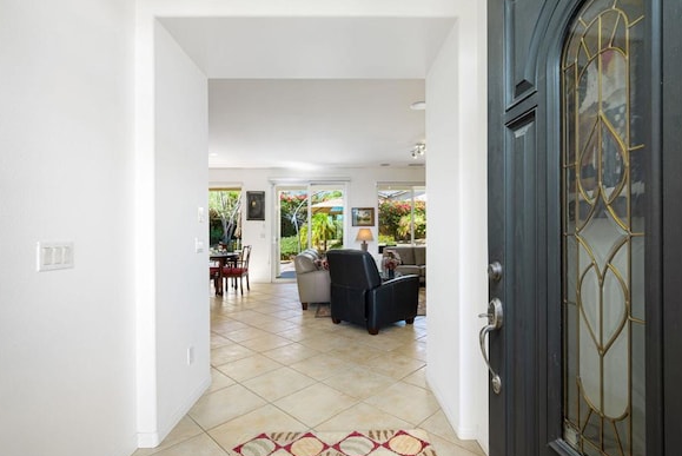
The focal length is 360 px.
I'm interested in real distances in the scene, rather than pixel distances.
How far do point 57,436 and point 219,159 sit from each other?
644cm

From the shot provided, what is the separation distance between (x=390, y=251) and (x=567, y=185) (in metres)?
6.30

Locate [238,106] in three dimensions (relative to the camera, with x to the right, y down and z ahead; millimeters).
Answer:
(-1226, -1453, 4322)

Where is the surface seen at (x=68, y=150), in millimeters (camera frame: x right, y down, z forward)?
(-1145, -327, 1533)

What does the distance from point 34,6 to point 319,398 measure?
2568mm

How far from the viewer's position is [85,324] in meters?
1.62

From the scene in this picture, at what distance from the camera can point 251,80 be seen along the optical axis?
3.54 metres

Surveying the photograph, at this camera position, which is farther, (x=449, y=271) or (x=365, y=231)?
(x=365, y=231)

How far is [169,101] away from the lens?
2.17 metres

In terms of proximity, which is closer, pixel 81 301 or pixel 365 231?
pixel 81 301

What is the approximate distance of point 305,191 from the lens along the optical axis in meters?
8.48

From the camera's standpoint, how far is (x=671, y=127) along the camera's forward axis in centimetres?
53

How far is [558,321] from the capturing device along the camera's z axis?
814 mm

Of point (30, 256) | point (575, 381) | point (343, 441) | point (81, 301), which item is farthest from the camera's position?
point (343, 441)

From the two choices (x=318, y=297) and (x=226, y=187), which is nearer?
(x=318, y=297)

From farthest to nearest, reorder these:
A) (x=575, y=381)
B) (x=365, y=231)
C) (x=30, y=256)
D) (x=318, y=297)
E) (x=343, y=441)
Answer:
(x=365, y=231), (x=318, y=297), (x=343, y=441), (x=30, y=256), (x=575, y=381)

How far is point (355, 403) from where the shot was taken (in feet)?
8.06

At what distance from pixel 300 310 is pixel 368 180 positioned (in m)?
4.00

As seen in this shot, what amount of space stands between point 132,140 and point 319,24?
1.23 m

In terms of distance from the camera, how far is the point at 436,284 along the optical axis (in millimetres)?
2474

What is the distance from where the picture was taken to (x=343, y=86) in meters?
3.71

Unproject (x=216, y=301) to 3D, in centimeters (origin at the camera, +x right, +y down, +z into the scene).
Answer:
(-213, 125, 611)

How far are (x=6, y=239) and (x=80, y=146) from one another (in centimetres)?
53
